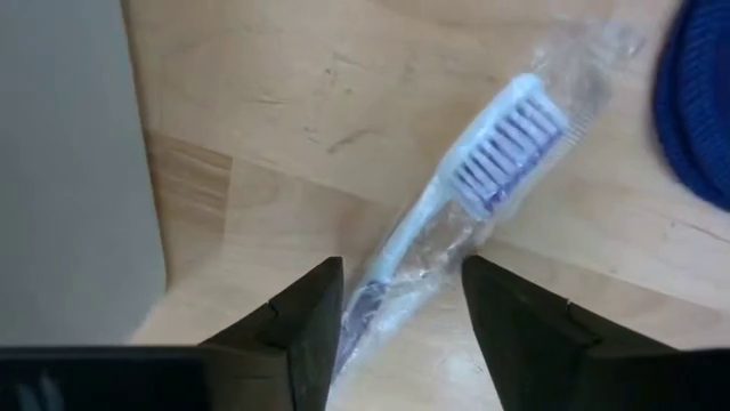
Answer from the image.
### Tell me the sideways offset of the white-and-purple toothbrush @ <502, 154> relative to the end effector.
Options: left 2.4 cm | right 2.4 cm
right 2.4 cm

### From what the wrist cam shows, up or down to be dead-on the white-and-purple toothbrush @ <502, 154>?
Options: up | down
up

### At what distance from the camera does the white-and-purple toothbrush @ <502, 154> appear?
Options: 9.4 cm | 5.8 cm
9.4 cm

